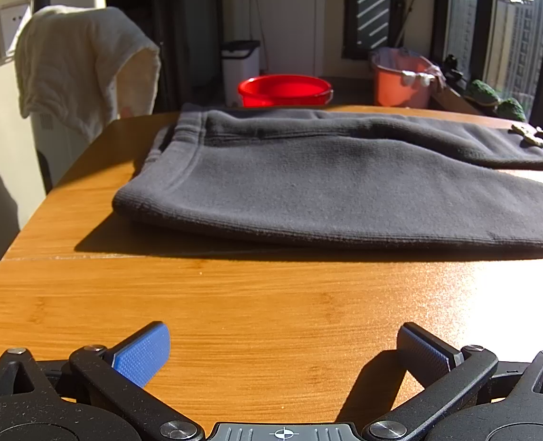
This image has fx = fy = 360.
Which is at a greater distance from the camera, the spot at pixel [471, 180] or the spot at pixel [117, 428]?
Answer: the spot at pixel [471, 180]
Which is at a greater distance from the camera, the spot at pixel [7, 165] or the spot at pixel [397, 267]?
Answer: the spot at pixel [7, 165]
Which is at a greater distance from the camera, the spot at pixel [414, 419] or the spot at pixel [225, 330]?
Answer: the spot at pixel [225, 330]
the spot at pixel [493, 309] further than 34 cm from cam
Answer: no
